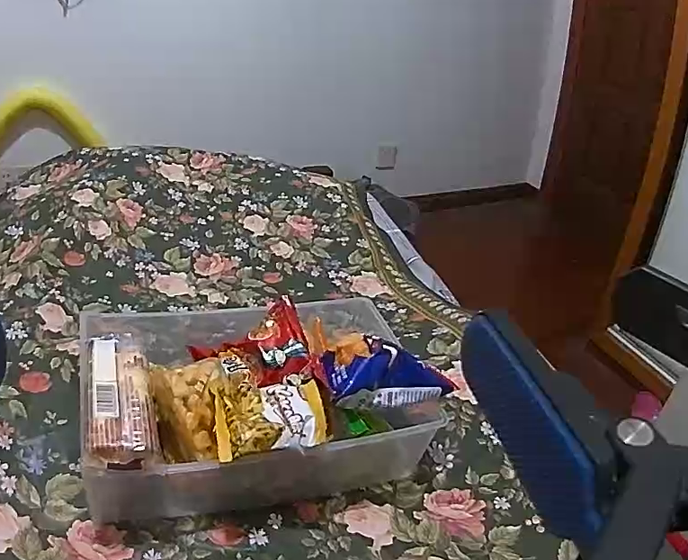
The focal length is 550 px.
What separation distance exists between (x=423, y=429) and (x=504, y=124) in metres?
2.164

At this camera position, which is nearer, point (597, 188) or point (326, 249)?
point (326, 249)

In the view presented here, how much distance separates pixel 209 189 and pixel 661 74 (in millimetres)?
1758

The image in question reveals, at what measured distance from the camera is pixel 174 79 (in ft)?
5.091

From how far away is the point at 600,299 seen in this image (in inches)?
74.03

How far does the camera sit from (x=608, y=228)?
6.910ft

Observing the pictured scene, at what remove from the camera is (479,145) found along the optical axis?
2.291m

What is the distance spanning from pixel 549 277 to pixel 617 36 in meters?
0.978

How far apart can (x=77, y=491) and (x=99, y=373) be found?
0.104m

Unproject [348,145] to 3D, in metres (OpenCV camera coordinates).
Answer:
(0.021, -0.486, 1.978)

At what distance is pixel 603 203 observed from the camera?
2.108m

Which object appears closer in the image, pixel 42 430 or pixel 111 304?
pixel 42 430

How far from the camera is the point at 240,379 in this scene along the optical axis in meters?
0.427

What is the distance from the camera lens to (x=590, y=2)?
6.344ft

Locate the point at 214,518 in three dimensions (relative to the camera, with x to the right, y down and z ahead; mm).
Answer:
(-82, 173, 362)

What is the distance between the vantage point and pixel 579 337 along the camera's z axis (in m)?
1.647

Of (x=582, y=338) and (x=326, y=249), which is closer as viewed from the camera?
(x=326, y=249)

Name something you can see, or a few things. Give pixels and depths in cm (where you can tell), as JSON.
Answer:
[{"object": "clear plastic bin", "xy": [254, 476]}, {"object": "red pack", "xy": [265, 349], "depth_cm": 42.6}, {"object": "blue bag", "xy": [380, 368], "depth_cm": 38.4}, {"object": "cracker sleeve", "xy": [119, 407], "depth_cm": 31.8}]
